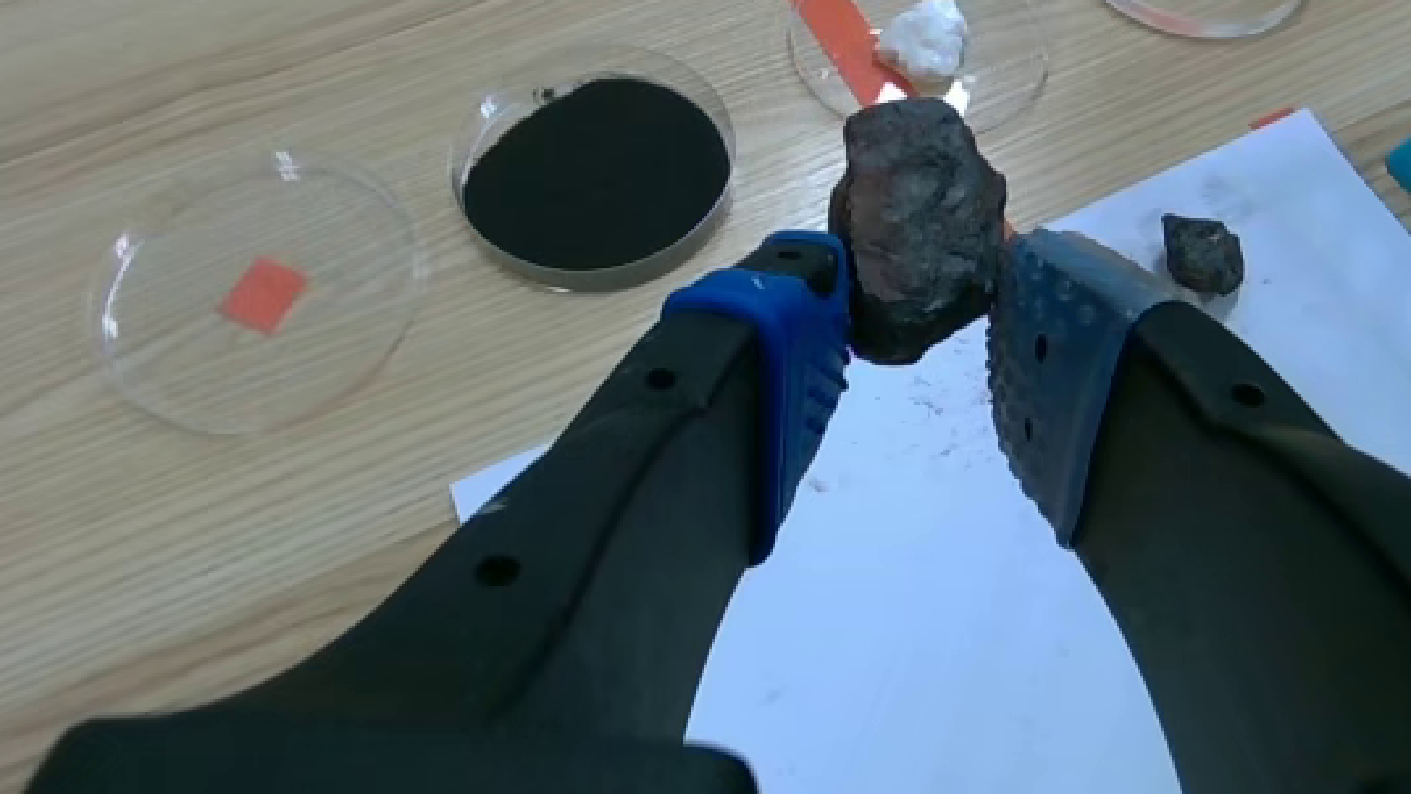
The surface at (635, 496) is 179 mm above the table.
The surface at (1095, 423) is 152 mm above the table.
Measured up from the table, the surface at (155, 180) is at 0 mm.
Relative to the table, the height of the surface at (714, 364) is 167 mm.
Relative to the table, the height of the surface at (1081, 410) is 153 mm.
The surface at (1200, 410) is 173 mm above the table.
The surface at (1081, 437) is 150 mm above the table.
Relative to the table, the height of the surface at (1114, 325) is 163 mm.
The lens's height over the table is 264 mm.
